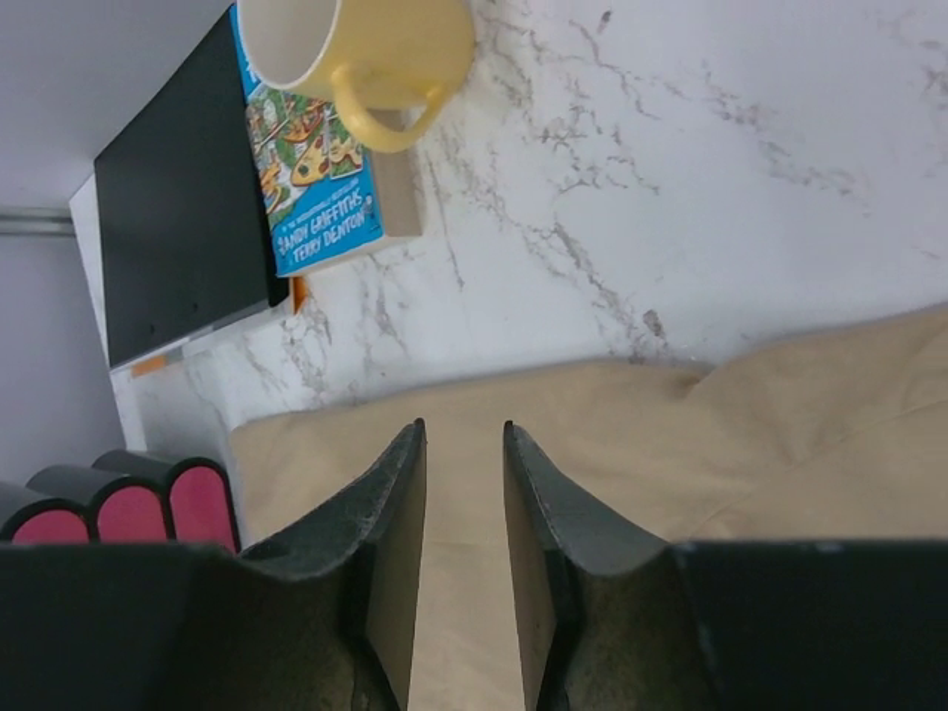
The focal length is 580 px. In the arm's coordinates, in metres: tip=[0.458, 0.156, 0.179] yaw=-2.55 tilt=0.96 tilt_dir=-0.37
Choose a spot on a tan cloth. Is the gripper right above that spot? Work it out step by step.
Tan cloth: pixel (815, 436)
Spot straight below the gripper: (672, 368)
Error right in the image: about 0.058 m
Error up in the image: about -0.023 m
Image right, in the arm's axes = (cos(yaw), sin(yaw)) = (cos(-2.55), sin(-2.55)) = (-0.830, -0.558)
Image up, in the arm's axes = (-sin(yaw), cos(yaw)) = (0.558, -0.830)
Move = error right * image right + error up * image up = 0.058 * (-0.830, -0.558) + (-0.023) * (0.558, -0.830) = (-0.061, -0.013) m
Goal = tip + move = (0.458, 0.156) + (-0.061, -0.013) = (0.397, 0.143) m
Distance to move = sqrt((-0.061)^2 + (-0.013)^2) = 0.062 m
Lined up (within 0.02 m)? 0.062 >= 0.02, so no
